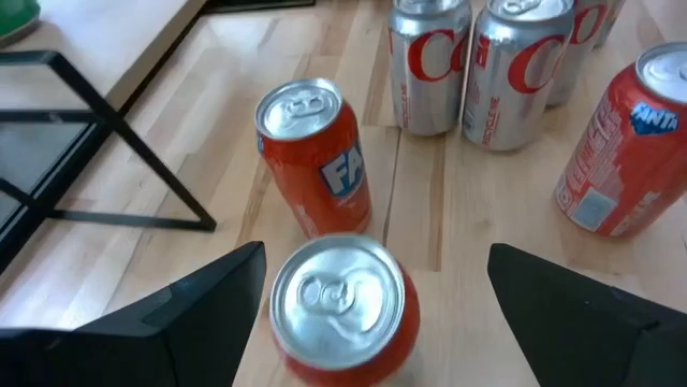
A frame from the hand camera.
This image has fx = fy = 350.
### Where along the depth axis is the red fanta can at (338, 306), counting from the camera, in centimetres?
13.5

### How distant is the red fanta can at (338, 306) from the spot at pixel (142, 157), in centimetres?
18.1

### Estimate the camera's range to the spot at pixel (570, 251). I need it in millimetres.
254

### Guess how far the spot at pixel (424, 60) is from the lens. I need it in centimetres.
26.9

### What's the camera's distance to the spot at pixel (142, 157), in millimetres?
234

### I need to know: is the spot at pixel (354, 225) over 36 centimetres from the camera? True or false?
False

